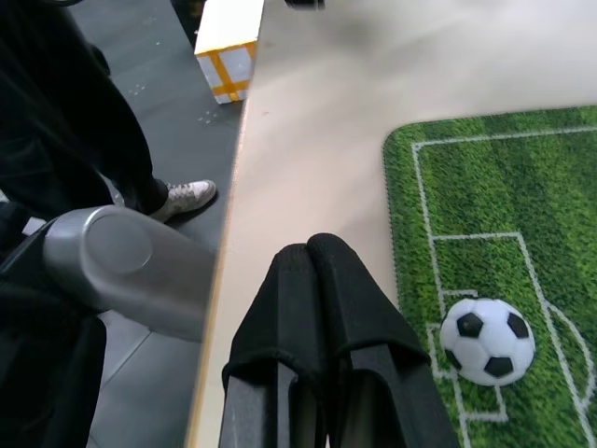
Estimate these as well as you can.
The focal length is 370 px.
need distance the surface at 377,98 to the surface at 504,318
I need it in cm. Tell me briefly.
It comes to 12.6 cm.
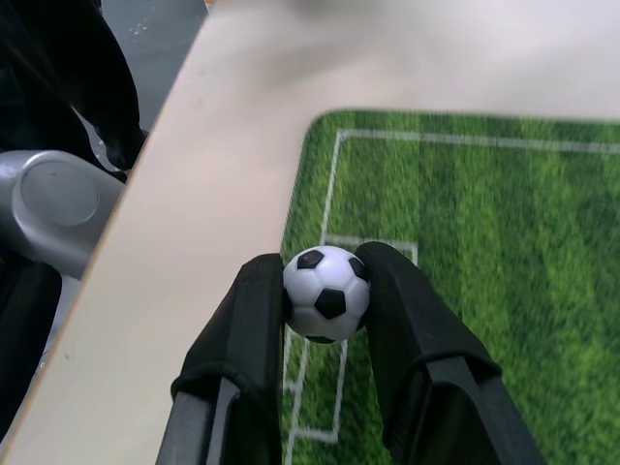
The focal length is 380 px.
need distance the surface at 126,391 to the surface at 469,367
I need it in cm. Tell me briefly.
It comes to 9.7 cm.
